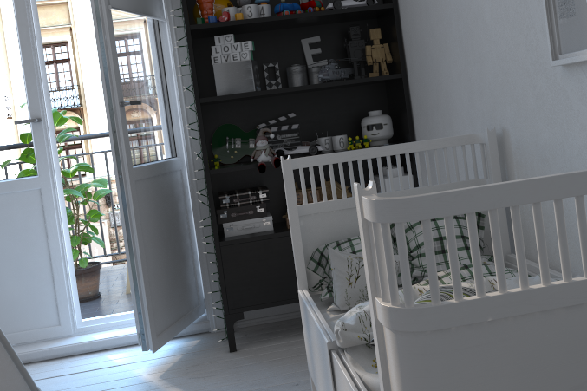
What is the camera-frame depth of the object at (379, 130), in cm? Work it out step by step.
Edge pixels: (377, 110), (377, 146)
Real span across the view: about 16.5 cm
Span in the image = 146 - 110 = 36 px
Focal length: about 770 px
Depth = focal length * real span / span in the image = 770 * 16.5 / 36 = 352.9 cm
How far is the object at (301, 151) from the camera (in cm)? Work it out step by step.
Edge pixels: (275, 153), (320, 149)
Real span across the view: about 20.2 cm
Span in the image = sqrt((320 - 275)^2 + (153 - 149)^2) = 45 px
Depth = focal length * real span / span in the image = 770 * 20.2 / 45 = 345.6 cm
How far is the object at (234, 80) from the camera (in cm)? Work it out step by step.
Edge pixels: (214, 80), (258, 74)
Real span across the view: about 19.1 cm
Span in the image = sqrt((258 - 214)^2 + (80 - 74)^2) = 44 px
Depth = focal length * real span / span in the image = 770 * 19.1 / 44 = 334.3 cm
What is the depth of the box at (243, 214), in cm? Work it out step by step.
Edge pixels: (218, 215), (267, 208)
Real span across the view: about 22.2 cm
Span in the image = sqrt((267 - 218)^2 + (215 - 208)^2) = 49 px
Depth = focal length * real span / span in the image = 770 * 22.2 / 49 = 348.9 cm
